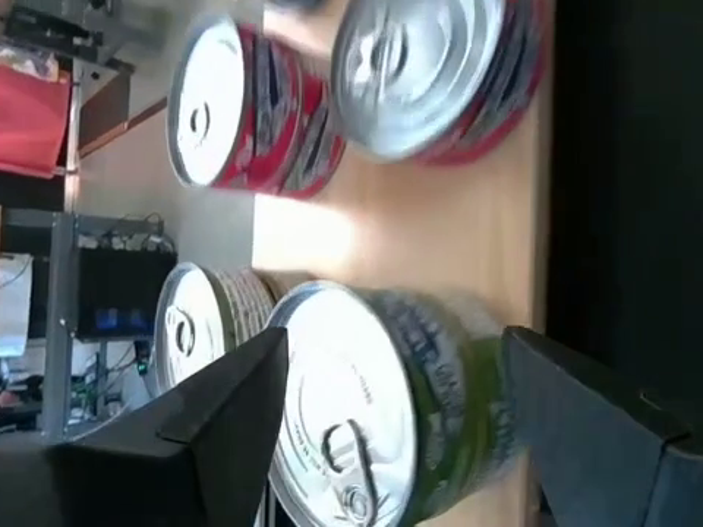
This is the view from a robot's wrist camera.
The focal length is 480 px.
* **camera-to-pixel (119,401) distance (m):** 3.1
* **measured depth of pixel (32,344) (m):** 2.8
* **the green tin at (384,403)–pixel (135,354) distance (m):** 3.2
* **pixel (135,354) distance from viewpoint (m):** 3.0
* **3D distance between pixel (336,236) and pixel (32,344) (m):** 3.2
* **pixel (19,259) distance from lens (m):** 2.6
